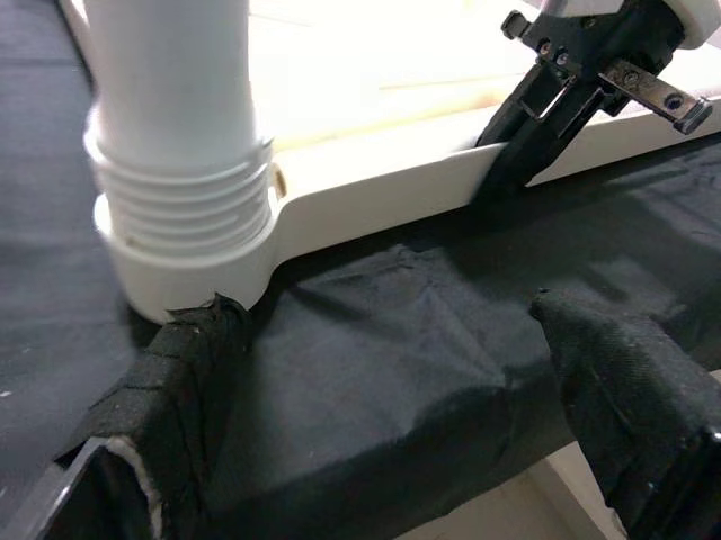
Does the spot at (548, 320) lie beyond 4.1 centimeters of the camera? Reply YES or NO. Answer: YES.
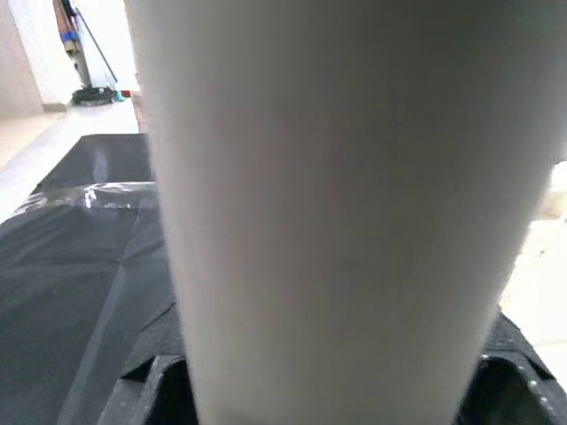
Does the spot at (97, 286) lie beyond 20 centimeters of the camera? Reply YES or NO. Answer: YES.
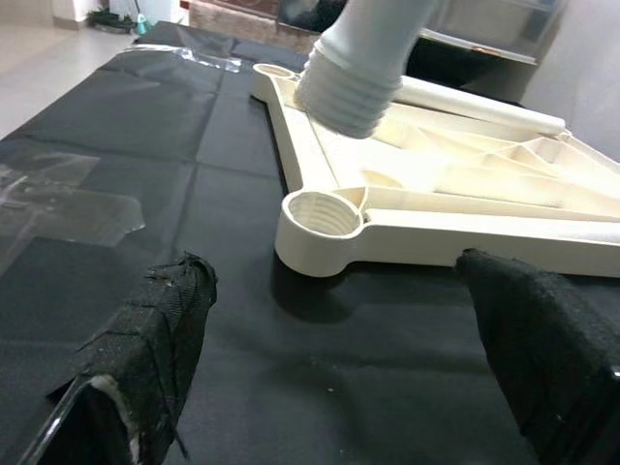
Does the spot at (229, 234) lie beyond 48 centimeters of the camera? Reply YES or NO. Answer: NO.
